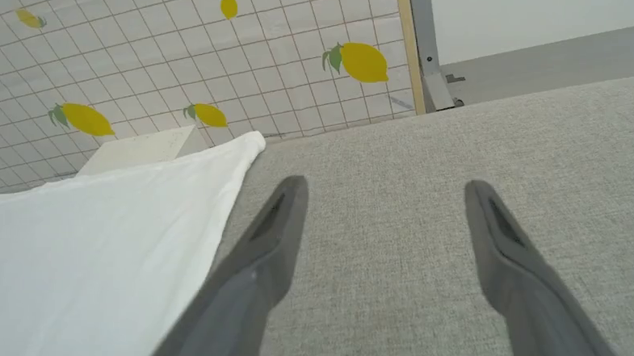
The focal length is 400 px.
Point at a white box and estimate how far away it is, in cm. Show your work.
Pixel: (137, 150)
Endpoints: (88, 160), (203, 138)
Apparent size = √((203 − 88)² + (160 − 138)²) = 117 px
Actual size ≈ 24.5 cm
Distance from the camera = focal length × actual size / apparent size = 400 × 24.5 / 117 = 83.8 cm
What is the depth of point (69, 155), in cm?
88.3
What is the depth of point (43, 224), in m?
0.263
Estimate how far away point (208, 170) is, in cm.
28.4
